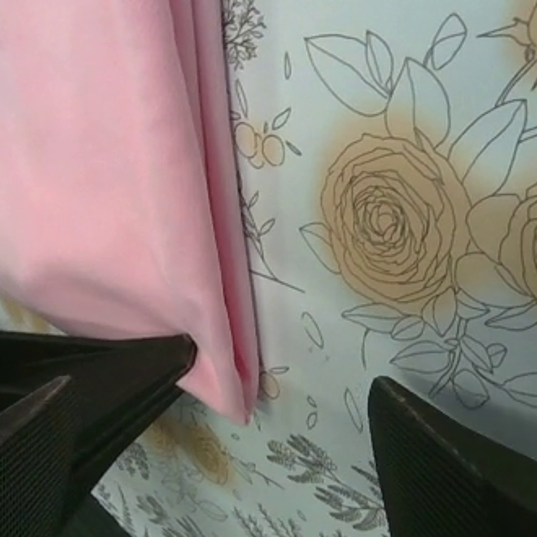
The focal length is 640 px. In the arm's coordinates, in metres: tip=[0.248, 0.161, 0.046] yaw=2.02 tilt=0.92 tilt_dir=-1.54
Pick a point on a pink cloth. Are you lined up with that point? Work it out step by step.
Pink cloth: pixel (44, 41)
Where the gripper would land if lowered vertically: (335, 332)
Gap right in the image ≈ -0.105 m
Gap up in the image ≈ 0.063 m
Image right, in the arm's axes = (cos(yaw), sin(yaw)) = (cos(2.02), sin(2.02)) = (-0.434, 0.901)
Image up, in the arm's axes = (-sin(yaw), cos(yaw)) = (-0.901, -0.434)
Move = gap right * image right + gap up * image up = -0.105 * (-0.434, 0.901) + 0.063 * (-0.901, -0.434) = (-0.011, -0.122) m
Goal = tip + move = (0.248, 0.161) + (-0.011, -0.122) = (0.237, 0.039) m
Distance to move = sqrt((-0.011)^2 + (-0.122)^2) = 0.122 m
Lined up (within 0.02 m)? 0.122 >= 0.02, so no
